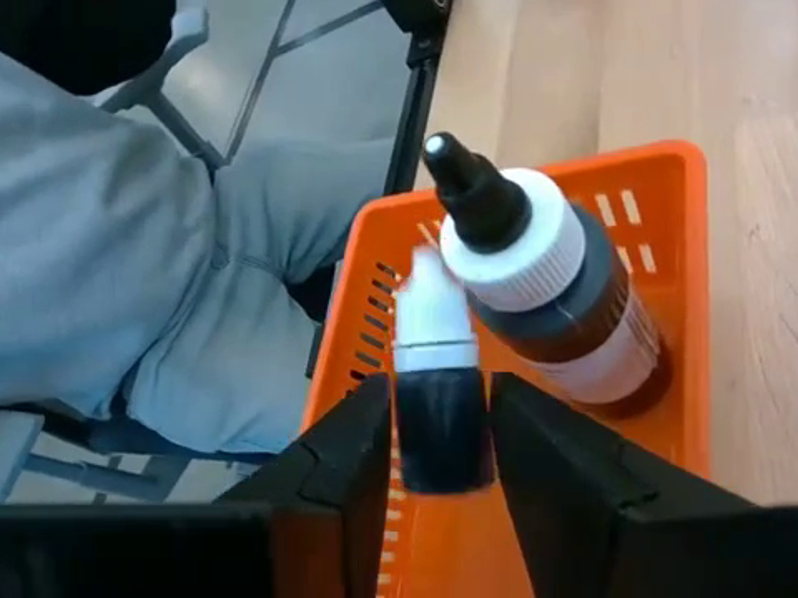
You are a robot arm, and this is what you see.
Query: If the robot turns its camera a little to the right, does the bigger white-capped bottle at (551,299) move toward the middle of the view?
Result: Yes
Query: For someone standing in front of the camera and facing it, is the bigger white-capped bottle at (551,299) to their right or left?
Result: Left
